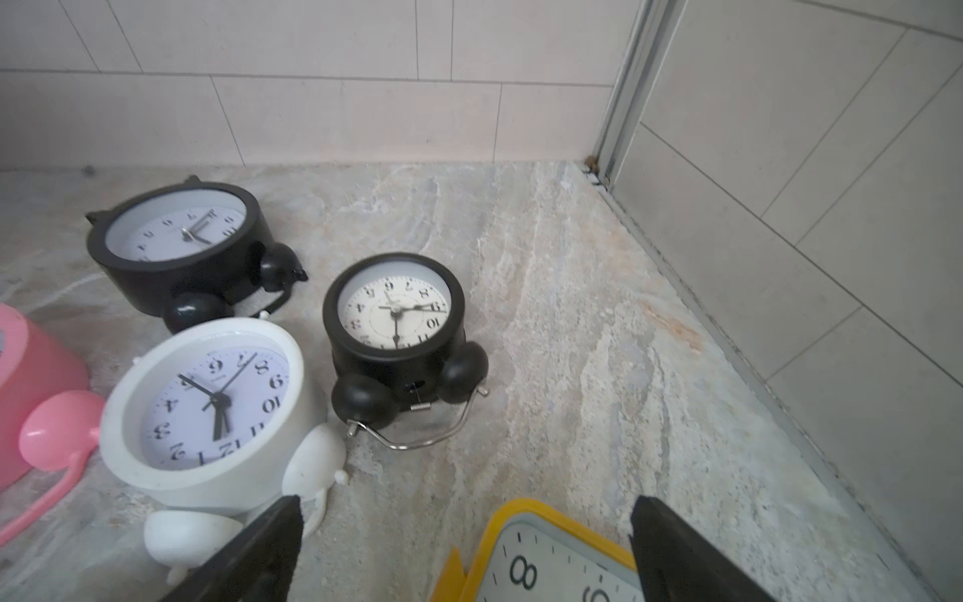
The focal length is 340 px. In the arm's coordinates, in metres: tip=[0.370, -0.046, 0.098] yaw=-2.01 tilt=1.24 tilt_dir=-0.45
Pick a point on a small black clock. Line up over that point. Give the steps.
Small black clock: pixel (396, 312)
Going straight down, the gripper lands at: (460, 566)
Offset right in the picture ≈ -0.042 m
Offset up in the picture ≈ 0.111 m
Picture right, in the arm's axes = (cos(yaw), sin(yaw)) = (cos(-2.01), sin(-2.01)) = (-0.425, -0.905)
Picture up, in the arm's axes = (-sin(yaw), cos(yaw)) = (0.905, -0.425)
Move = offset right · picture right + offset up · picture up = -0.042 · (-0.425, -0.905) + 0.111 · (0.905, -0.425) = (0.118, -0.009) m
Target = tip + move = (0.370, -0.046) + (0.118, -0.009) = (0.488, -0.055) m
Length of the move = √(0.118² + (-0.009)²) = 0.118 m
Lined up to begin with (within 0.02 m)? 0.118 ≥ 0.02, so no
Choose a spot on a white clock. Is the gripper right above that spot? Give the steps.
White clock: pixel (207, 406)
Going straight down, the gripper lands at: (460, 566)
Offset right in the picture ≈ -0.125 m
Offset up in the picture ≈ 0.053 m
Picture right, in the arm's axes = (cos(yaw), sin(yaw)) = (cos(-2.01), sin(-2.01)) = (-0.425, -0.905)
Picture up, in the arm's axes = (-sin(yaw), cos(yaw)) = (0.905, -0.425)
Move = offset right · picture right + offset up · picture up = -0.125 · (-0.425, -0.905) + 0.053 · (0.905, -0.425) = (0.101, 0.091) m
Target = tip + move = (0.370, -0.046) + (0.101, 0.091) = (0.471, 0.045) m
Length of the move = √(0.101² + 0.091²) = 0.136 m
Lined up (within 0.02 m)? 0.136 ≥ 0.02, so no
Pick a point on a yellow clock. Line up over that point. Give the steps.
Yellow clock: pixel (553, 558)
Going straight down, the gripper lands at: (460, 566)
Offset right in the picture ≈ 0.043 m
Offset up in the picture ≈ 0.004 m
Picture right, in the arm's axes = (cos(yaw), sin(yaw)) = (cos(-2.01), sin(-2.01)) = (-0.425, -0.905)
Picture up, in the arm's axes = (-sin(yaw), cos(yaw)) = (0.905, -0.425)
Move = offset right · picture right + offset up · picture up = 0.043 · (-0.425, -0.905) + 0.004 · (0.905, -0.425) = (-0.015, -0.041) m
Target = tip + move = (0.370, -0.046) + (-0.015, -0.041) = (0.355, -0.087) m
Length of the move = √((-0.015)² + (-0.041)²) = 0.044 m
Lined up to begin with (within 0.02 m)? 0.044 ≥ 0.02, so no
